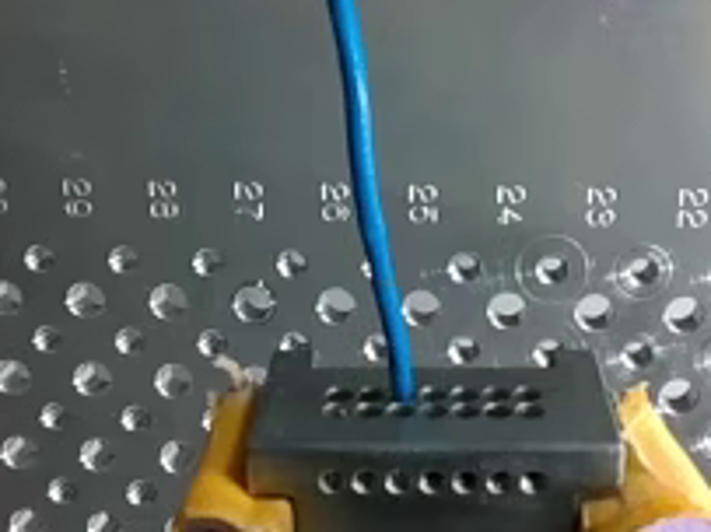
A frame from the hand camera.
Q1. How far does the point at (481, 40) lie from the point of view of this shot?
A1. roughly 226 mm

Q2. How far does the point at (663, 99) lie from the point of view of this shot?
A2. roughly 224 mm

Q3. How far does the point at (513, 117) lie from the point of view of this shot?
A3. roughly 230 mm

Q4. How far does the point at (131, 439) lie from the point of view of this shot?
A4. roughly 262 mm

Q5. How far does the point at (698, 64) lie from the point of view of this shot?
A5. roughly 221 mm

